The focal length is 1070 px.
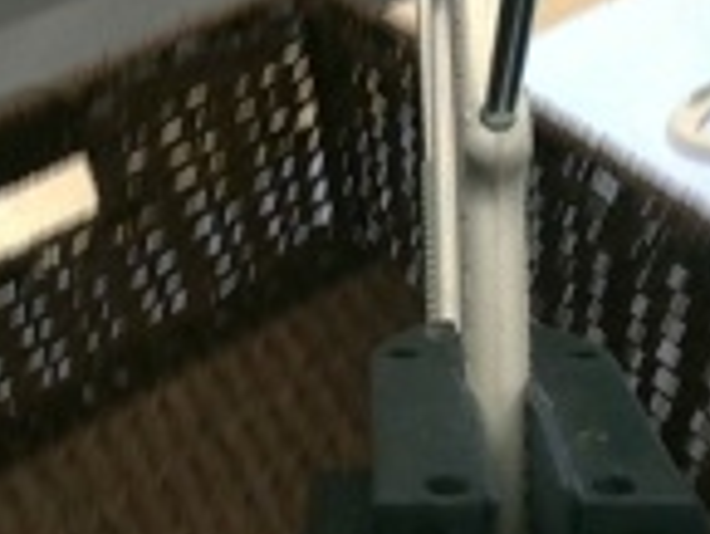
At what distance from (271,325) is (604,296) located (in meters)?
0.144

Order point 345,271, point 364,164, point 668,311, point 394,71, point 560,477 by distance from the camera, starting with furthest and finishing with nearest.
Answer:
point 345,271
point 364,164
point 394,71
point 668,311
point 560,477

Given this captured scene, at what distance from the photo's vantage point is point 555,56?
522 millimetres

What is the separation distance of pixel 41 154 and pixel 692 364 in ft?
0.641

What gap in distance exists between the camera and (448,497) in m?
0.078

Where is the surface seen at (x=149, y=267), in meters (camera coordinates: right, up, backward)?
(-0.069, 0.000, -0.363)

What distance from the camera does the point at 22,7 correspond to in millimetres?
1834

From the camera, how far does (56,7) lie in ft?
5.988

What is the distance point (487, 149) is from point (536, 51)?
0.448m

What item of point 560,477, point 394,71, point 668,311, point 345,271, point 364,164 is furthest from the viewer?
point 345,271

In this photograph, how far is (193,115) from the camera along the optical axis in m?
0.349

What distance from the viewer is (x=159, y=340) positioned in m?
0.378

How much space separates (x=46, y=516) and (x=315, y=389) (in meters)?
0.099

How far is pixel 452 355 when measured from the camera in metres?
0.109

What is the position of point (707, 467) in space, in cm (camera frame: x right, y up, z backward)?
(9.8, -5.6, -28.7)

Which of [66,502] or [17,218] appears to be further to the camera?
[17,218]

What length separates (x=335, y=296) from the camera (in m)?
0.405

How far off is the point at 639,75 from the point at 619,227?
249mm

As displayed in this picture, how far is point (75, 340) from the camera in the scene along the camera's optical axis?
35.8cm

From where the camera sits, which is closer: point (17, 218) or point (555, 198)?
point (555, 198)

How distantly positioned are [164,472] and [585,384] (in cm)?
27.9

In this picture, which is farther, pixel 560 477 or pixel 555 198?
pixel 555 198

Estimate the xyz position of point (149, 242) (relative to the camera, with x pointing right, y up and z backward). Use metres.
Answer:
(-0.068, 0.008, -0.359)
